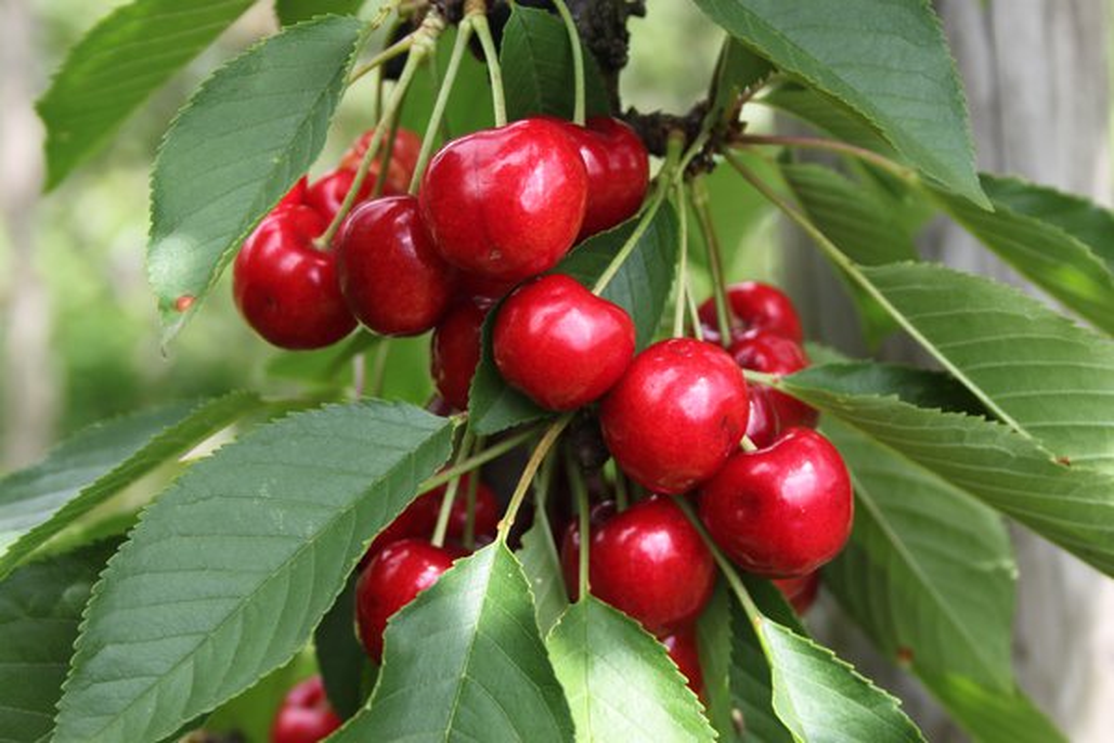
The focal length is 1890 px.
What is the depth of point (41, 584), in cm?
28.1
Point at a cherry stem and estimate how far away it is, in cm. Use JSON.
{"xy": [388, 112], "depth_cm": 29.2}
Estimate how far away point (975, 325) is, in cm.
30.0
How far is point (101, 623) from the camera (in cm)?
24.6
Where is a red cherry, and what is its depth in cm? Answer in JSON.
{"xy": [505, 199], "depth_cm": 26.3}
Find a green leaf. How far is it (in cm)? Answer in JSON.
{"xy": [240, 155], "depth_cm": 26.7}
